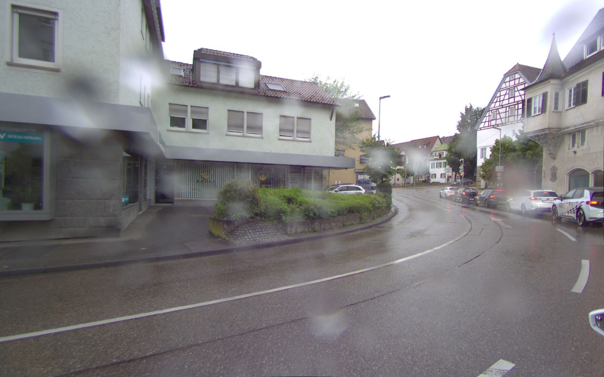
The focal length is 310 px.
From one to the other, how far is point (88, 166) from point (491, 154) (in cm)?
4700

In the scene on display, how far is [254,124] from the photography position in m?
19.3

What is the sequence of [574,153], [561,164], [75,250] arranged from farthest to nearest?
[561,164] > [574,153] > [75,250]

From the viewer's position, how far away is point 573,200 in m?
13.0

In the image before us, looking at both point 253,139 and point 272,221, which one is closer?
point 272,221

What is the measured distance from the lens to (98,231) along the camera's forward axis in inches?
341

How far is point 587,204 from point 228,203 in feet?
45.2

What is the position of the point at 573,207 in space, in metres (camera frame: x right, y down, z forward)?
(11.49, 0.69, 13.24)

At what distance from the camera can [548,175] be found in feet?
79.6

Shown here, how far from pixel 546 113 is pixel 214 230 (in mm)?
25473

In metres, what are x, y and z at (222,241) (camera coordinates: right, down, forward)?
(-2.42, 1.46, 9.20)

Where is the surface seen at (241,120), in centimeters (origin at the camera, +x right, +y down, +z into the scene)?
(-386, -419, 1911)

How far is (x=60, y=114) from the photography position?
7813mm

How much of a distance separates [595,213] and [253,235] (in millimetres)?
13124

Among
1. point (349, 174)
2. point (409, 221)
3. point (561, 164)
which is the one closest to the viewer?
point (409, 221)

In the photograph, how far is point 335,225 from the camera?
12.4 metres

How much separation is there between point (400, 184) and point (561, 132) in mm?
47212

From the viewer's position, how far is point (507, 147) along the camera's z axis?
137 ft

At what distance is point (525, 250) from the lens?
301 inches

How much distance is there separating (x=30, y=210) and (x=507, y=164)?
47863 mm

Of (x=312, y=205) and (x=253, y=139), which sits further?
(x=253, y=139)

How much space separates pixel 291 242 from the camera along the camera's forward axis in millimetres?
9836

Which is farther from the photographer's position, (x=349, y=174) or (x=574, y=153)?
(x=349, y=174)
